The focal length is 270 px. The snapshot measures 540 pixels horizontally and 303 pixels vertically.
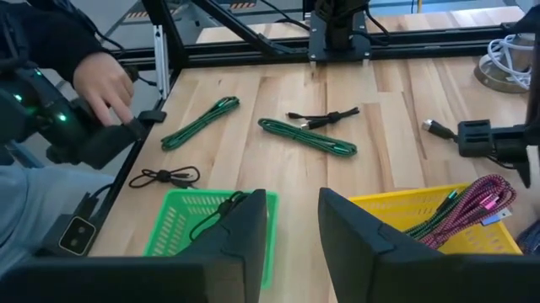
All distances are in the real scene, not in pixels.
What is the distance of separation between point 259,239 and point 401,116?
18.00 inches

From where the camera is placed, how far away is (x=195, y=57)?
0.64 m

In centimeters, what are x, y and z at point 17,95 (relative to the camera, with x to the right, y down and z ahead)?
(-25.9, -6.0, 28.0)

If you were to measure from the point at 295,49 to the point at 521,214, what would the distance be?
470 mm

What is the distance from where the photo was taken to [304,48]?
23.20 inches

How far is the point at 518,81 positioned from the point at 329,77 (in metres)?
0.31

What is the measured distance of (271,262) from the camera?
0.29 metres

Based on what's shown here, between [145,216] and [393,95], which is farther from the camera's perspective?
[393,95]

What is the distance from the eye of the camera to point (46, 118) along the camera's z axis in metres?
0.30

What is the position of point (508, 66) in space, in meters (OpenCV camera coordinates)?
(0.397, -0.143, 0.445)

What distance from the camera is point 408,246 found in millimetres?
63

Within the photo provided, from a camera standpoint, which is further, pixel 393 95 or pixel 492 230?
pixel 393 95

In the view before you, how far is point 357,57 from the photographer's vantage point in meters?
0.55

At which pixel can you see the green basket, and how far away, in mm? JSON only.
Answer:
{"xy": [182, 223], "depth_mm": 379}

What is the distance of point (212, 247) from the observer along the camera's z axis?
0.198ft

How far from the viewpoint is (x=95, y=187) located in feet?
1.42

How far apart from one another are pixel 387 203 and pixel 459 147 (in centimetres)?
11.5

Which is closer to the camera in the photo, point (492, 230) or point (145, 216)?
point (492, 230)
